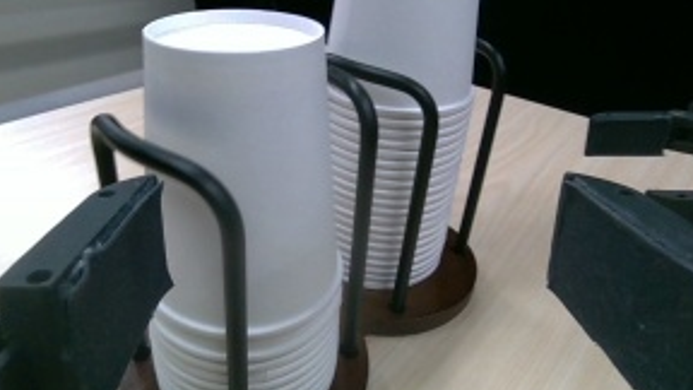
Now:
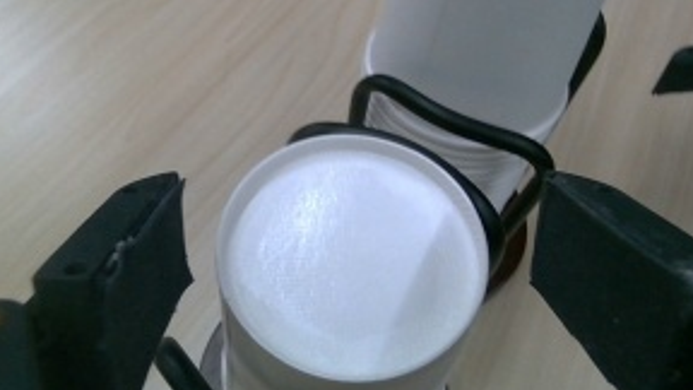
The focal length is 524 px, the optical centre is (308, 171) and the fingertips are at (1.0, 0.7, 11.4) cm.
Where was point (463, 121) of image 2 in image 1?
[374, 70]
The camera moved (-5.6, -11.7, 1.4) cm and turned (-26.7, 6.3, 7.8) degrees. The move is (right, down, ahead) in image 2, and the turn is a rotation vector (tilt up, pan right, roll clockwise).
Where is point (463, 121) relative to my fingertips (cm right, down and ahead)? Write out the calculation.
Same point in image 1: (374, 70)
Lens distortion: small
Corrected for the turn = (374, 70) rotated by (26.7, -6.3, -7.8) degrees = (287, -237)
Parallax in y = -237 - 121 = -358 px
Pixels from centre = -237 - 171 = -408 px
Depth = (focal length · move down - pixels from centre · move ahead) / parallax = (524 · (-11.7) - (-408) · 1.4) / (-358) = (-6130.8 - (-571.2)) / (-358) = -5559.6 / (-358) = 15.5 cm
Right of the camera = (x - centre x) · depth / focal length = (463 - 308) · 15.5 / 524 = 4.6 cm
Down from the camera = (y - centre y) · depth / focal length = (121 - 171) · 15.5 / 524 = -1.5 cm
From the fingertips = (right, down, depth) - fingertips = (4.6, -1.5, 15.5) - (1.0, 0.7, 11.4) = (3.6, -2.2, 4.1) cm
If I closed now, would that point be between the fingertips? no
